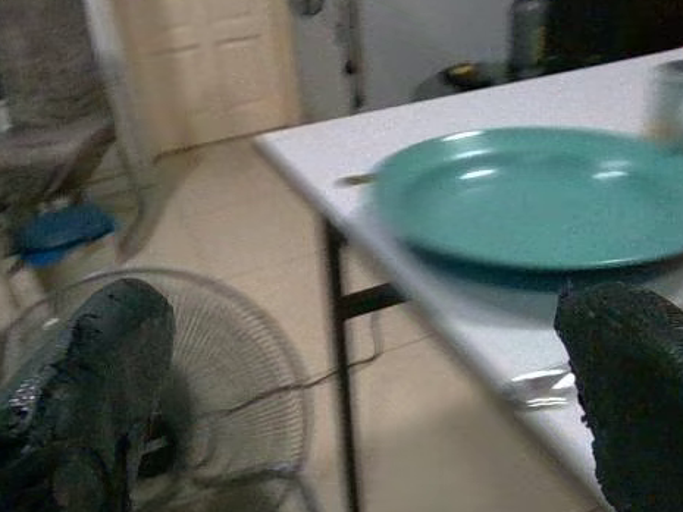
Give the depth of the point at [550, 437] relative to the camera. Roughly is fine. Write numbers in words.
Two hundred sixty millimetres
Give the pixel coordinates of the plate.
[547, 194]
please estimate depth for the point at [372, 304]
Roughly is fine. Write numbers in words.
Seven hundred sixty-one millimetres
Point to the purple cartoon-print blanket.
Not in frame
